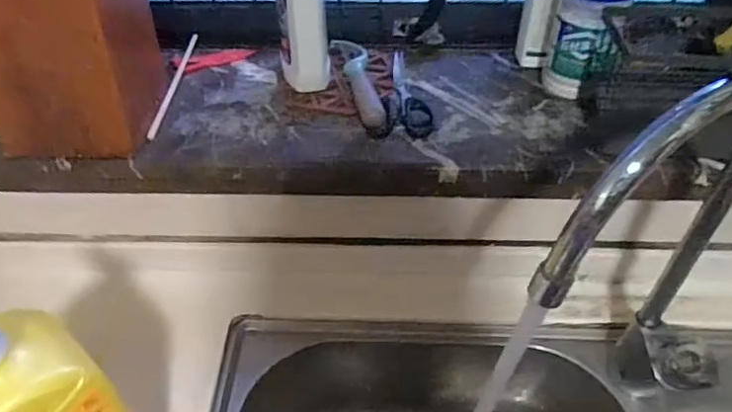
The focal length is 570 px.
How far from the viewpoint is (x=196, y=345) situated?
1.992 ft

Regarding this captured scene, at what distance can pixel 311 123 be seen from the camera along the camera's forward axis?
567 millimetres

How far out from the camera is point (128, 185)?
0.548 meters

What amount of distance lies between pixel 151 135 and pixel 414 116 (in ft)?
0.836

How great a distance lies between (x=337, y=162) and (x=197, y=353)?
252mm

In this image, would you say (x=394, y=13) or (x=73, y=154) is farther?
(x=394, y=13)

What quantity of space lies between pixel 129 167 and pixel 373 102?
236mm

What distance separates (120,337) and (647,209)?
600 mm

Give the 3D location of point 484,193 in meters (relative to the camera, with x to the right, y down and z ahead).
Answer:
(0.110, -0.012, 0.530)

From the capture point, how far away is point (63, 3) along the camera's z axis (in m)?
0.457

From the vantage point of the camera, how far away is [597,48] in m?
0.548

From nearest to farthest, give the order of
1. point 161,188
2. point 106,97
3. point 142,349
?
point 106,97 < point 161,188 < point 142,349

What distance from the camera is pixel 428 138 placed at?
54.8 centimetres

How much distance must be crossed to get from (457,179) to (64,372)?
1.136ft

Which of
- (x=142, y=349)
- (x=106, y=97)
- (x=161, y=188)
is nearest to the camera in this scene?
(x=106, y=97)

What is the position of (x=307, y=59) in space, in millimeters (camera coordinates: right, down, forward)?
(-58, -144, 565)

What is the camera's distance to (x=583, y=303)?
665mm

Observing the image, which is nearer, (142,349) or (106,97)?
(106,97)

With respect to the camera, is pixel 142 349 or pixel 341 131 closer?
pixel 341 131

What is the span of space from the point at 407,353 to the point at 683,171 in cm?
39.8

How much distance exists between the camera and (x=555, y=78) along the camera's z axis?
0.594m

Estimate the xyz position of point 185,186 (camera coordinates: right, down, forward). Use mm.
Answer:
(-178, -19, 562)

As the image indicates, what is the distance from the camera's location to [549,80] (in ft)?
1.976
